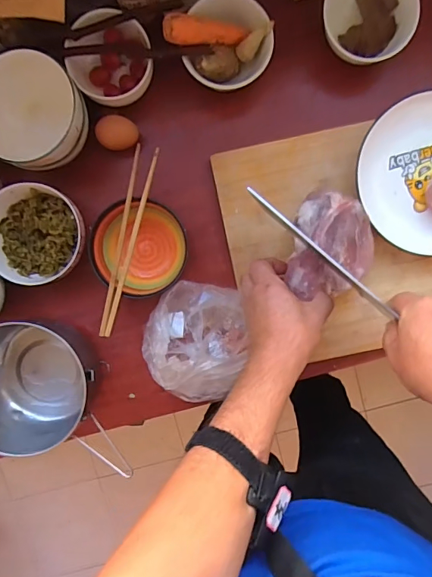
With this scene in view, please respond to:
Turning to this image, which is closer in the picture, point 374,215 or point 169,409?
point 374,215

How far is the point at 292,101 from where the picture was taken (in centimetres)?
60.8

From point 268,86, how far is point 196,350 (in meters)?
0.380

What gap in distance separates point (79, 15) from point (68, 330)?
390 millimetres

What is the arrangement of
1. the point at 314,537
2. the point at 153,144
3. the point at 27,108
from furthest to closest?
the point at 153,144 > the point at 27,108 > the point at 314,537

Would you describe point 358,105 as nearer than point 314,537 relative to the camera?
No

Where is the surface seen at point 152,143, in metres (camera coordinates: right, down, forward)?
(-0.087, -0.199, 0.590)

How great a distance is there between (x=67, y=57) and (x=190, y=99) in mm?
160

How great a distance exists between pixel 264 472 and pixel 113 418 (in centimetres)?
33.2

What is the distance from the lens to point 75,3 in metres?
0.519

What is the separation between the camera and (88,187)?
0.578 meters

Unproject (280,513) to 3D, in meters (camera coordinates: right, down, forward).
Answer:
(0.059, 0.206, 0.380)

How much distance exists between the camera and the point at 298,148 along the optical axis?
57.0 cm

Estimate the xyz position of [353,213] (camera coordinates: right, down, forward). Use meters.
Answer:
(0.174, -0.094, 0.536)

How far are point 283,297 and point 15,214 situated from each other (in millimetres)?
370

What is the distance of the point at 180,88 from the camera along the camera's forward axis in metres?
0.577

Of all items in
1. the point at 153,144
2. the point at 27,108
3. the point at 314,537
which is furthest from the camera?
the point at 153,144

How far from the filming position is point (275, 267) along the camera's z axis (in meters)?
0.502

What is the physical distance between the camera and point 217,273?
61.1cm

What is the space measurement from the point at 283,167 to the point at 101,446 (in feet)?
3.497

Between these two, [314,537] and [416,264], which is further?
[416,264]

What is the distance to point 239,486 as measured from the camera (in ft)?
1.072

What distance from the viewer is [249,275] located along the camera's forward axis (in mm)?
490
